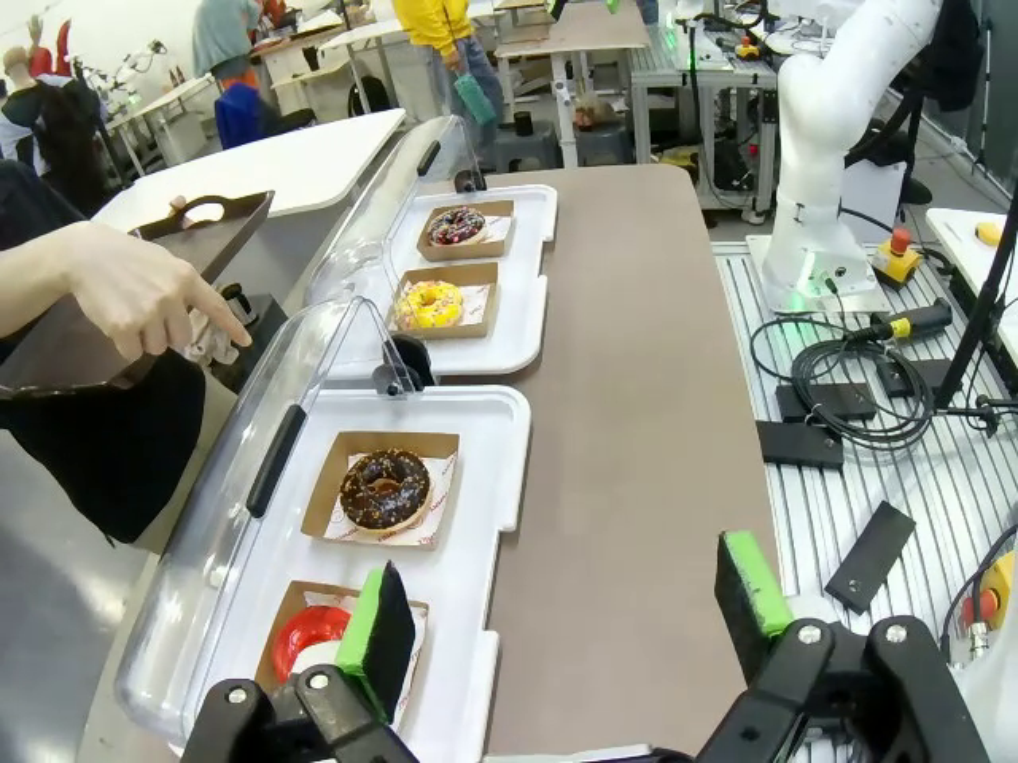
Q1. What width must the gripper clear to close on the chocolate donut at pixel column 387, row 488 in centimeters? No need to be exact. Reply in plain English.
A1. The chocolate donut at pixel column 387, row 488 has a width of 9 cm.

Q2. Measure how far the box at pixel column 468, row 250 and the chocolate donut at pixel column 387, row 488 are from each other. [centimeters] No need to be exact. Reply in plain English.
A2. Measured in 3D, the distance from the box at pixel column 468, row 250 to the chocolate donut at pixel column 387, row 488 is 44 cm.

